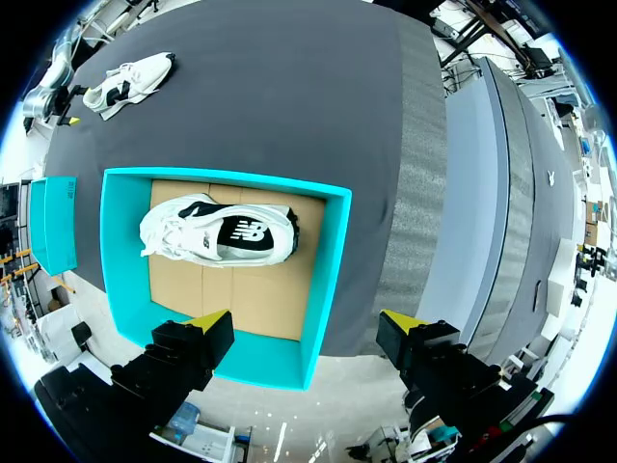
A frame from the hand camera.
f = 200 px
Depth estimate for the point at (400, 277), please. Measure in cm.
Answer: About 38.1 cm from the camera.
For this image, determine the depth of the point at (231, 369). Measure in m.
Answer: Estimated at 0.263 m.
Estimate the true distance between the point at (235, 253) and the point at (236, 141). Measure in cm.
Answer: Roughly 20.0 cm in a straight line.
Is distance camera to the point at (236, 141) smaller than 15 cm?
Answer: No.
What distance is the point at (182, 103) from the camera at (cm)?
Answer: It's 30.2 cm away.
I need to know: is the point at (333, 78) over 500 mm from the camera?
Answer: No.
